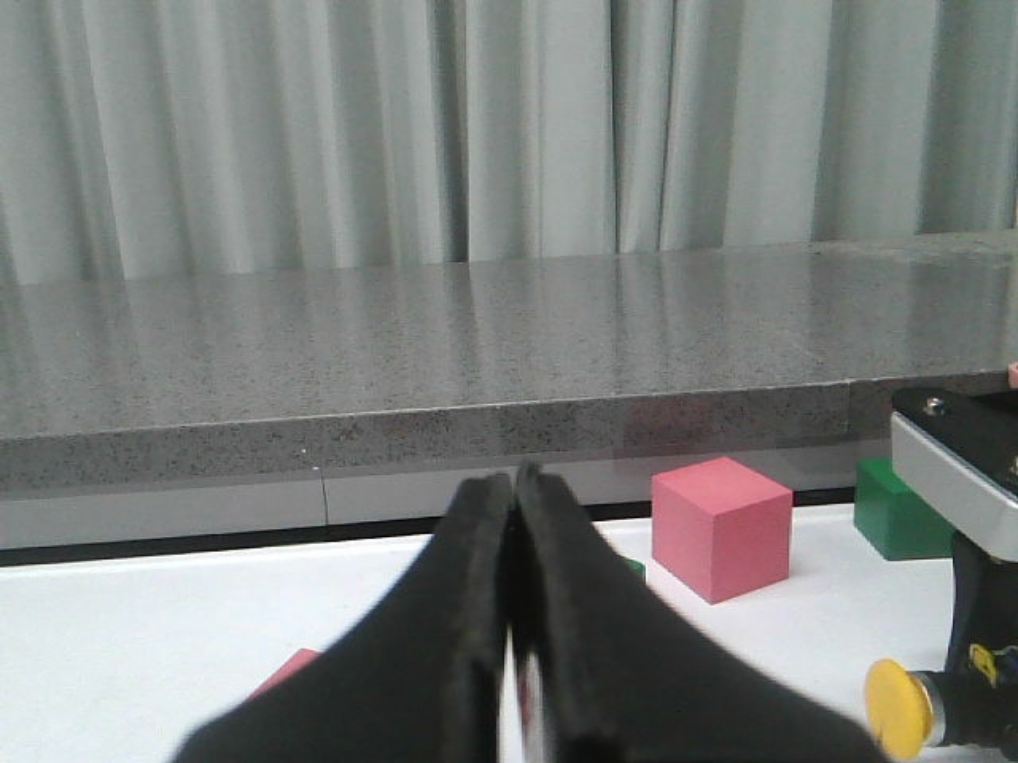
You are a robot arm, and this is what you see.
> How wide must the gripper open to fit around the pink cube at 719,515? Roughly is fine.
about 0.08 meters
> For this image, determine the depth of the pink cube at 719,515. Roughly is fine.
about 0.45 meters
